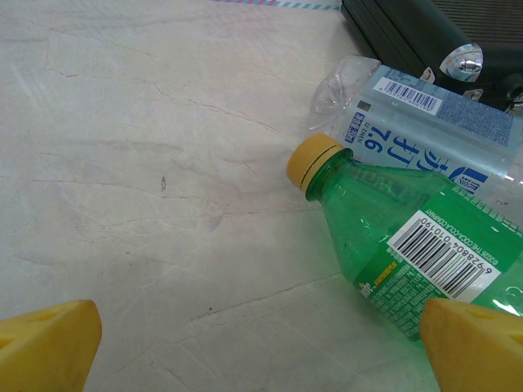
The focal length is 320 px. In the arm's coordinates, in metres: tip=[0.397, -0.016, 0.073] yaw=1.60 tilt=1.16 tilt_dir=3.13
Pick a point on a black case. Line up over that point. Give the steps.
Black case: at (411, 34)
Where the gripper would land: (247, 363)
Offset right in the picture ≈ 0.105 m
Offset up in the picture ≈ 0.190 m
Picture right, in the arm's axes = (cos(yaw), sin(yaw)) = (cos(1.60), sin(1.60)) = (-0.029, 1.000)
Picture up, in the arm's axes = (-sin(yaw), cos(yaw)) = (-1.000, -0.029)
Move = offset right * picture right + offset up * picture up = 0.105 * (-0.029, 1.000) + 0.190 * (-1.000, -0.029) = (-0.193, 0.099) m
Target = tip + move = (0.397, -0.016) + (-0.193, 0.099) = (0.204, 0.083) m
Distance to move = sqrt((-0.193)^2 + 0.099^2) = 0.217 m
Already lined up (within 0.02 m)? 0.217 >= 0.02, so no
